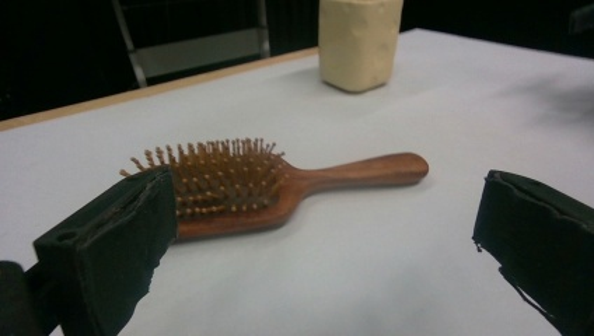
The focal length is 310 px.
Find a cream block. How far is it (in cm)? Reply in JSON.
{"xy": [359, 23], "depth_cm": 35.0}
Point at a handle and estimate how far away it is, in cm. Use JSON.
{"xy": [394, 170], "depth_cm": 23.8}
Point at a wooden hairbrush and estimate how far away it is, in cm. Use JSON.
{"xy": [241, 189], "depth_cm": 20.7}
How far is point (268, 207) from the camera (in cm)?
21.0
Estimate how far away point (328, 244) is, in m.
0.203
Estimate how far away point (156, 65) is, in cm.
158.8
